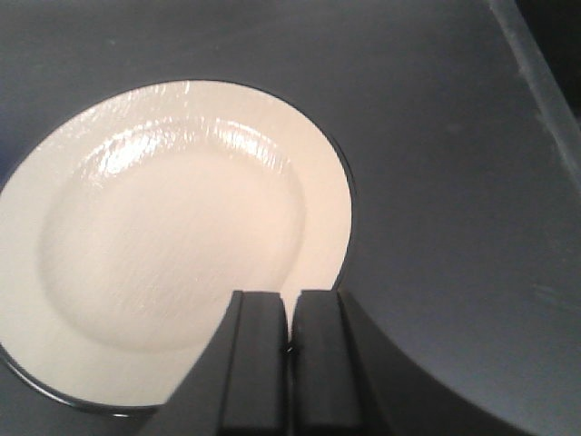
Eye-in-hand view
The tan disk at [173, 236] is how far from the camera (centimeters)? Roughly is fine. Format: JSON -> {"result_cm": 29}
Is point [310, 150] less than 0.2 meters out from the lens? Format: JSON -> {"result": false}
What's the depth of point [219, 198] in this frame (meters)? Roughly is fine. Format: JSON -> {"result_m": 0.30}
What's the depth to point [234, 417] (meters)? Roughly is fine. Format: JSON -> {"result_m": 0.07}
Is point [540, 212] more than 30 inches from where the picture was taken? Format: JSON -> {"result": false}
